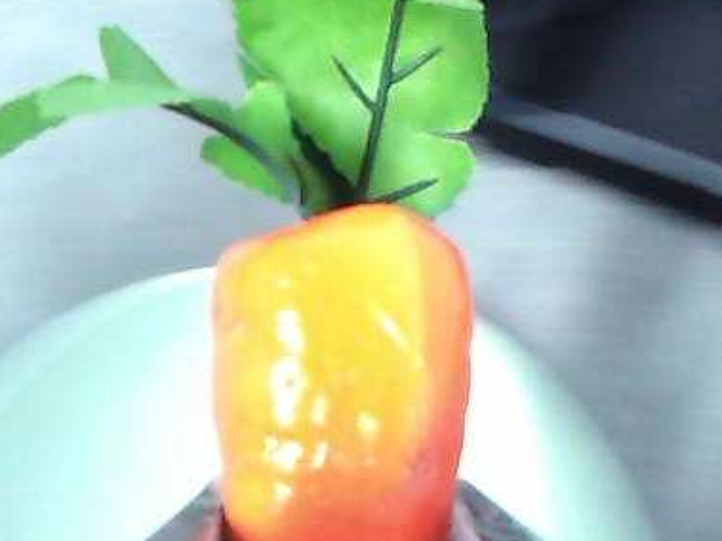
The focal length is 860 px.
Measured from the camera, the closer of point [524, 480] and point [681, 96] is point [524, 480].
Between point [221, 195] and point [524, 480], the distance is 0.151 m.
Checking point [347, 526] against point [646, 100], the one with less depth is point [347, 526].
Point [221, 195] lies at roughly 0.318 m from the camera.
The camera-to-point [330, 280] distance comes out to 0.105 m.
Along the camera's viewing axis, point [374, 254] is 0.107 m out.
